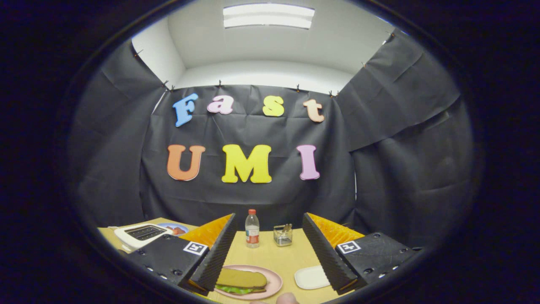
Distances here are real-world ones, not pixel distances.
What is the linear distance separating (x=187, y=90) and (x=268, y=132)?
101.2cm

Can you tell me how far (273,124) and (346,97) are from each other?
0.838m

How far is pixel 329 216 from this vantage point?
2.972ft

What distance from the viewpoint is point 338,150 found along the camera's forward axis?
1.064 meters

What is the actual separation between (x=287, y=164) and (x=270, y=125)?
380 millimetres

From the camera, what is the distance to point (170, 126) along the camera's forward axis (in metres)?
0.897

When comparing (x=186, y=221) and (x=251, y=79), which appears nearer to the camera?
(x=186, y=221)

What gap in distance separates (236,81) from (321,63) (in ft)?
4.508

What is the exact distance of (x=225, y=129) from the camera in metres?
1.012

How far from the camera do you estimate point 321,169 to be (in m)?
1.034

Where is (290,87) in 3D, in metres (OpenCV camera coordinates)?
(0.171, -0.817, 1.285)

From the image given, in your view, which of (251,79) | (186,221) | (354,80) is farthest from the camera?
(251,79)

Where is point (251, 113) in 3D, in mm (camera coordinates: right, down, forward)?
(-194, -394, 1101)

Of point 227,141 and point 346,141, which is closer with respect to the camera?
point 227,141

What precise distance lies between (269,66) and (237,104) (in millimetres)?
900

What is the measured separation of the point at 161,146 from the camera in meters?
0.802

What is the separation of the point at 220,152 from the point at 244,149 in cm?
18.7

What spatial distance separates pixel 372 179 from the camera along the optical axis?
0.803 meters

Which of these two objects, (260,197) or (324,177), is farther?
(324,177)

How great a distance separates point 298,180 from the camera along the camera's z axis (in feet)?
3.207

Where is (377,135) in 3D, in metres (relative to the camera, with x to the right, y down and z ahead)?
(0.769, -0.157, 0.780)

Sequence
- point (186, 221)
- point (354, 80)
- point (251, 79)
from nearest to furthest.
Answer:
point (186, 221) < point (354, 80) < point (251, 79)

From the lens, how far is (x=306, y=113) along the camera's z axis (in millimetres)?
1174
